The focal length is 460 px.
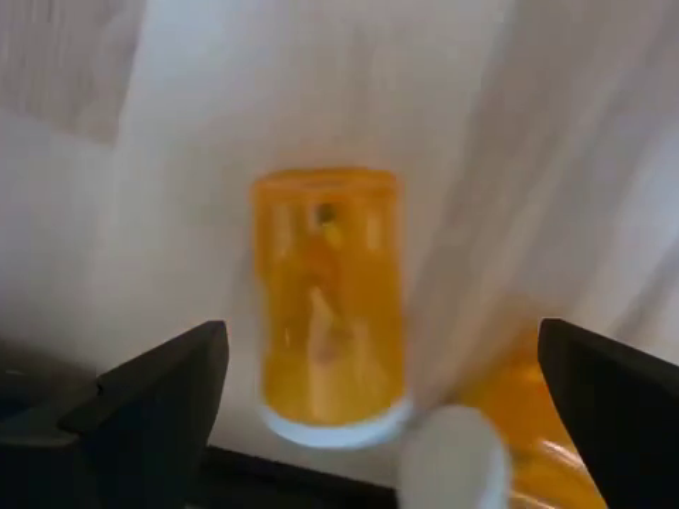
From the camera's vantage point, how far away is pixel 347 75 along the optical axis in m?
0.130

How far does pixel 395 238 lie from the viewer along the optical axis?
0.147 meters

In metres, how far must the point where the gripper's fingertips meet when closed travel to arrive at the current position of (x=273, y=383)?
0.046

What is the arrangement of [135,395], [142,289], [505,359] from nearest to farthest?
[135,395]
[142,289]
[505,359]

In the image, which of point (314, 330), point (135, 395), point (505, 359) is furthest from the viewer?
point (505, 359)

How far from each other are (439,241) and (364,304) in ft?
0.119

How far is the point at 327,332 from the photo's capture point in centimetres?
13.0

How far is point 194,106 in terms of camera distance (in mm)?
131

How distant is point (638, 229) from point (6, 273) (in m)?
0.209

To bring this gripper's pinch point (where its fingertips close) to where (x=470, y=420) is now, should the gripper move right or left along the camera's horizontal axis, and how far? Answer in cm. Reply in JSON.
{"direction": "right", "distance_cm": 3.3}

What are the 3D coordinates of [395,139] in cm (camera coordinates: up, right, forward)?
(3.5, 1.7, 13.8)

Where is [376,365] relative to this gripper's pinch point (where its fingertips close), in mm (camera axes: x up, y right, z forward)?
(-13, -1, 28)

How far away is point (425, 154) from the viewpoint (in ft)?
0.459

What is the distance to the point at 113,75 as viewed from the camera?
4.98 inches

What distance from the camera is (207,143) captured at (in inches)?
5.32

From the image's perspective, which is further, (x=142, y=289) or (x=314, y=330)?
(x=142, y=289)

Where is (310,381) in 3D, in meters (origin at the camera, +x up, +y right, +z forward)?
(-0.037, -0.008, 0.132)

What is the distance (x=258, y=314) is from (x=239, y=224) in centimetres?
3.3

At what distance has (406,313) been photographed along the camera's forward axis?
0.161 metres

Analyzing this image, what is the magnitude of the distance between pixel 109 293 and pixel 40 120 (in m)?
0.056

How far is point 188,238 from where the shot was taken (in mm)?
146

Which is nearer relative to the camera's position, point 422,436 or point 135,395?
point 135,395

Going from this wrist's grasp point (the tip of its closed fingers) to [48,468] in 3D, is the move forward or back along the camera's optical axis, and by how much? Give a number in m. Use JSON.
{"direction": "back", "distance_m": 0.057}

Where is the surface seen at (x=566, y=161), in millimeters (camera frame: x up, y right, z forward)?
(29, 72, 143)

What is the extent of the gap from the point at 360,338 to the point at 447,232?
4.6cm

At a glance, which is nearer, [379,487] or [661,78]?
[661,78]

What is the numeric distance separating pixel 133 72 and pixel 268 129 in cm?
3.9
